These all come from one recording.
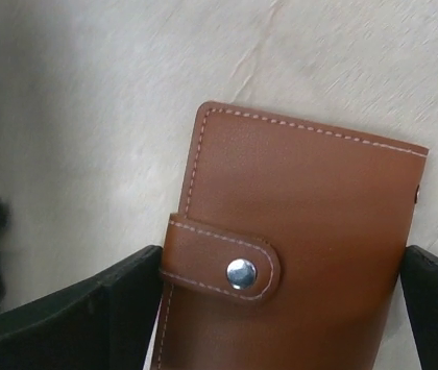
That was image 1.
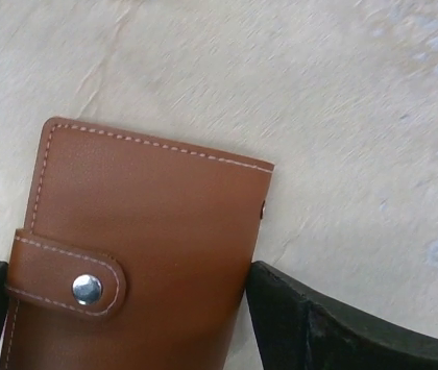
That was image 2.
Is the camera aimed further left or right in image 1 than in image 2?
left
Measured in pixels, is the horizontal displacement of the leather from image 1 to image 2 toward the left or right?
left
